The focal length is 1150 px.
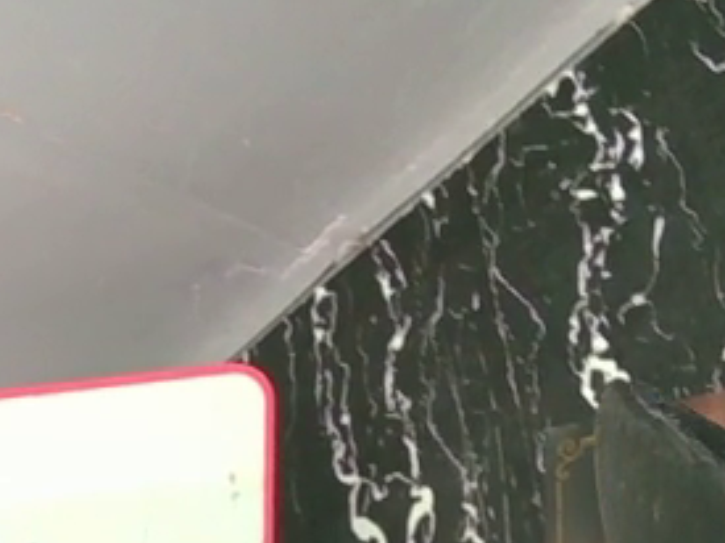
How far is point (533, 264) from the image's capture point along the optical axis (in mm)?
577

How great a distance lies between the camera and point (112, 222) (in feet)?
2.33

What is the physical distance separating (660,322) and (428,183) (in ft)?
0.68

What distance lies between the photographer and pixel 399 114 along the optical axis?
0.66m

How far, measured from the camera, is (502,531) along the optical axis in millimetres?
537

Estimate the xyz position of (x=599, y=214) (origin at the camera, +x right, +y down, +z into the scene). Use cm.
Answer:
(11.3, -2.7, 55.2)

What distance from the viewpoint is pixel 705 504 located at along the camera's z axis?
0.11 meters

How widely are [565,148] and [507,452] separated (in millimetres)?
156

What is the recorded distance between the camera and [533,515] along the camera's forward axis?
0.52m

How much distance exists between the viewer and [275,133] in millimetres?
663

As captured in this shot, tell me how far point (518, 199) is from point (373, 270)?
120 mm

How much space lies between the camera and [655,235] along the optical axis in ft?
1.71

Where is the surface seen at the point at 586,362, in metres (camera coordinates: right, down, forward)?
(0.102, 0.042, 0.528)

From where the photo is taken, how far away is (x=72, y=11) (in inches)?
22.85

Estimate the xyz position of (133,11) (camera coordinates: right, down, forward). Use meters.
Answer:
(-0.118, -0.133, 0.584)
